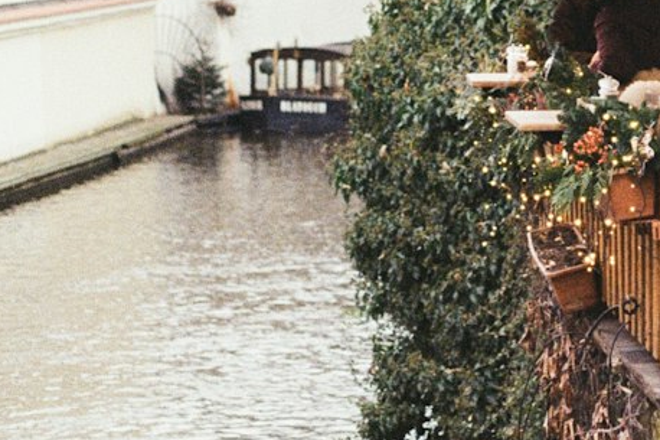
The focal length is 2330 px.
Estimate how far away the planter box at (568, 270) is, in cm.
734.8
